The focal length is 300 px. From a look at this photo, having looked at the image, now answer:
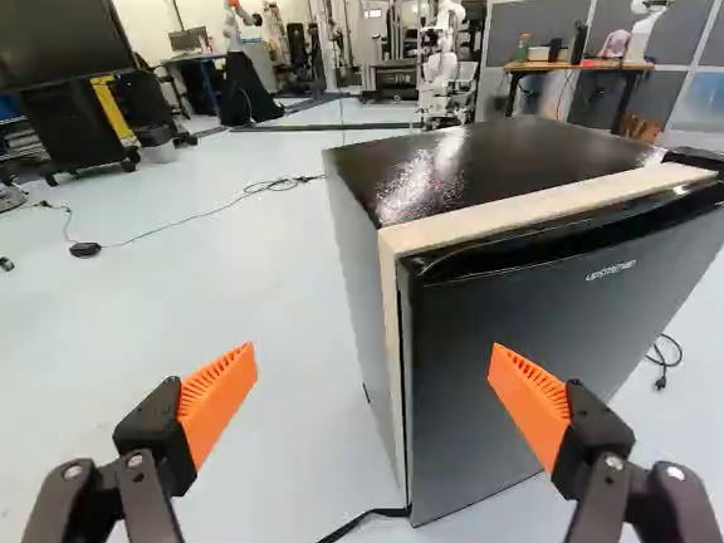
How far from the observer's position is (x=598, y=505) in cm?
8.2

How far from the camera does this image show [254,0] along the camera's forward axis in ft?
17.017

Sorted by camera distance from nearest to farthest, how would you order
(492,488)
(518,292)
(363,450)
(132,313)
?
(518,292) → (492,488) → (363,450) → (132,313)

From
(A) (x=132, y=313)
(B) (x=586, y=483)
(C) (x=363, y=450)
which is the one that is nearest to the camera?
(B) (x=586, y=483)

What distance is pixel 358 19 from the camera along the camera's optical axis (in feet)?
19.443

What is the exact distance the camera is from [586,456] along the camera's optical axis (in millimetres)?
100

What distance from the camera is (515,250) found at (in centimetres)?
27.9

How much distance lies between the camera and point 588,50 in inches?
98.13

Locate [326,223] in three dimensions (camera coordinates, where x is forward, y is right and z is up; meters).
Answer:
(2.075, -0.239, 0.326)

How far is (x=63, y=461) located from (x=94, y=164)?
3.605 metres

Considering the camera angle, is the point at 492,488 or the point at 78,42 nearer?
the point at 492,488

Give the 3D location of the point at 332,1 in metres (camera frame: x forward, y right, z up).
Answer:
(5.943, -0.560, 5.210)

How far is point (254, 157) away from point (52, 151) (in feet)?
6.509

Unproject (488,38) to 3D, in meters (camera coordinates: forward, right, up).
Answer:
(2.710, 1.148, 2.111)

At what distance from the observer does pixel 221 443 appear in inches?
36.74

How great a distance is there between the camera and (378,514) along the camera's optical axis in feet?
2.416

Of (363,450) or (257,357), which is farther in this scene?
(257,357)

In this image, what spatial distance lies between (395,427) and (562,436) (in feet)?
1.671

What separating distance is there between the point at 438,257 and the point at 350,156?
12.55 inches

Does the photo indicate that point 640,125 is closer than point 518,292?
No

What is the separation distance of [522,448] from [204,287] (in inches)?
62.18

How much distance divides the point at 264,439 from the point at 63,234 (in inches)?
101.74

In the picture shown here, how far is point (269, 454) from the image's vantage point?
889 millimetres
